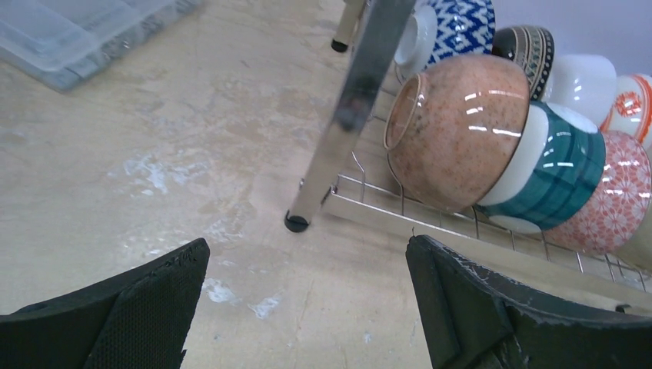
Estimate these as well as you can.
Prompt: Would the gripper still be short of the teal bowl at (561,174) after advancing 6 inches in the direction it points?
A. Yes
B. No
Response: B. No

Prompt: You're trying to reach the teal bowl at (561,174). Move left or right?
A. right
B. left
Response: A. right

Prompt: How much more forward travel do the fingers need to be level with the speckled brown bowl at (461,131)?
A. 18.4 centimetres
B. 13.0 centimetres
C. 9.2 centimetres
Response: C. 9.2 centimetres

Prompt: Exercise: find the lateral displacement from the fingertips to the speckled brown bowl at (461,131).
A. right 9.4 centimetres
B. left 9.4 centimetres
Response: A. right 9.4 centimetres

